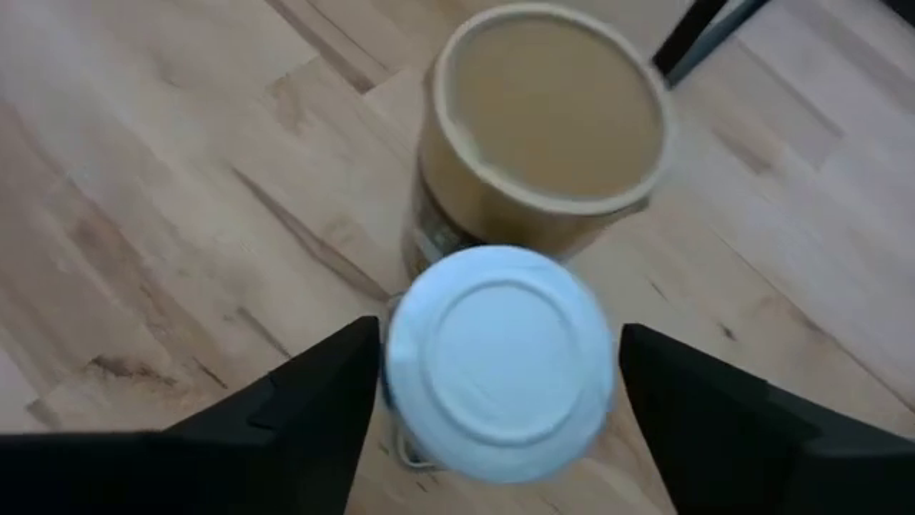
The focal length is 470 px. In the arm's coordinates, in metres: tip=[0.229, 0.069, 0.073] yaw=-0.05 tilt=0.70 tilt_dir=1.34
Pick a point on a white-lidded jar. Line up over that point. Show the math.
White-lidded jar: at (499, 362)
Going straight down, the gripper lands at: (504, 340)
Error right in the image ≈ -0.007 m
Error up in the image ≈ -0.007 m
Image right, in the arm's axes = (cos(yaw), sin(yaw)) = (cos(-0.05), sin(-0.05)) = (0.999, -0.050)
Image up, in the arm's axes = (-sin(yaw), cos(yaw)) = (0.050, 0.999)
Move = error right · image right + error up · image up = -0.007 · (0.999, -0.050) + (-0.007) · (0.050, 0.999) = (-0.007, -0.007) m
Target = tip + move = (0.229, 0.069) + (-0.007, -0.007) = (0.222, 0.062) m
Length of the move = √((-0.007)² + (-0.007)²) = 0.010 m
Lined up to begin with (within 0.02 m)? 0.010 < 0.02, so yes
